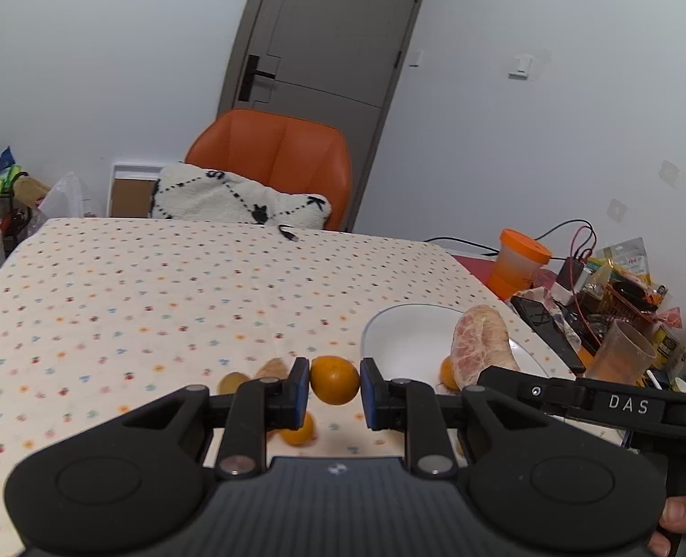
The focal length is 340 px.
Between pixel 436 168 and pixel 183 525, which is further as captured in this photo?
pixel 436 168

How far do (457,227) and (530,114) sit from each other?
522mm

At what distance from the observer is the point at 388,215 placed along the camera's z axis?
1656 mm

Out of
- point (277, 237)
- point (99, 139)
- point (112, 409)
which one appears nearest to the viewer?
point (112, 409)

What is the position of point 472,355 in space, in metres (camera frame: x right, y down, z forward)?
(0.080, 0.047, 0.195)

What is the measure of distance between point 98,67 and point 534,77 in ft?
5.875

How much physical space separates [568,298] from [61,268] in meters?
0.851

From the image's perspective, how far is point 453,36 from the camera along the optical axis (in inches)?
46.81

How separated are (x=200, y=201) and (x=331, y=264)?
471 mm

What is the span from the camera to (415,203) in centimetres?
148.0

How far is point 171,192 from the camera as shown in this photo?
2.421 ft

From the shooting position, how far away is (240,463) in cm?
5.9

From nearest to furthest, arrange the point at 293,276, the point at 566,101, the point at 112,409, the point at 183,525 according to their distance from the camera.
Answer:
the point at 183,525 → the point at 112,409 → the point at 293,276 → the point at 566,101

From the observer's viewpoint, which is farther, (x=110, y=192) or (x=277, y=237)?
(x=110, y=192)

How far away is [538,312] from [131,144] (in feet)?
5.516

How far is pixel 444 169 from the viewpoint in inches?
51.32

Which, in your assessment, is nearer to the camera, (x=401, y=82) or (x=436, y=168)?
(x=436, y=168)

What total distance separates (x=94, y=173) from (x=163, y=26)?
773mm

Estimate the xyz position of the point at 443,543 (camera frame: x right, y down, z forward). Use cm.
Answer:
(1.6, 4.0, 3.8)

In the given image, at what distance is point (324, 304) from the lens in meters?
0.370

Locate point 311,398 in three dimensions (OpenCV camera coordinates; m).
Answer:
(-0.024, 0.092, 0.248)

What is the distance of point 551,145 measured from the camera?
2.790 ft

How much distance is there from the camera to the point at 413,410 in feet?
0.277
